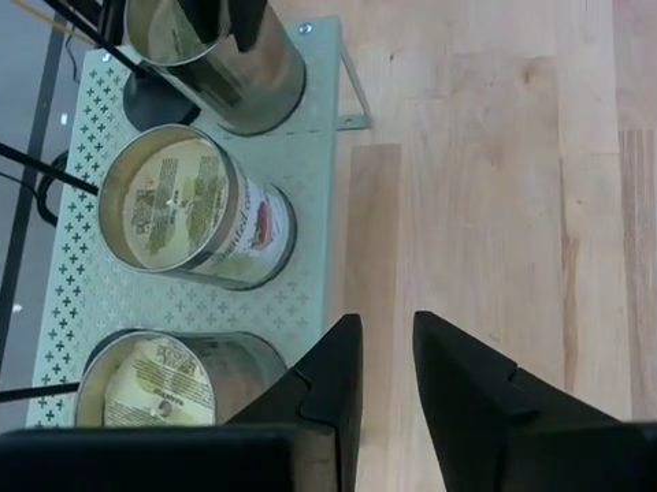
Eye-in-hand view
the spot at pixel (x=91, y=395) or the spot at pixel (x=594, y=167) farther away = The spot at pixel (x=594, y=167).
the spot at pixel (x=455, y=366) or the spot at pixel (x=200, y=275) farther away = The spot at pixel (x=200, y=275).
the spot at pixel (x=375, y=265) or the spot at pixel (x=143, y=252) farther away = The spot at pixel (x=375, y=265).
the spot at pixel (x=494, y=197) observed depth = 395 mm.
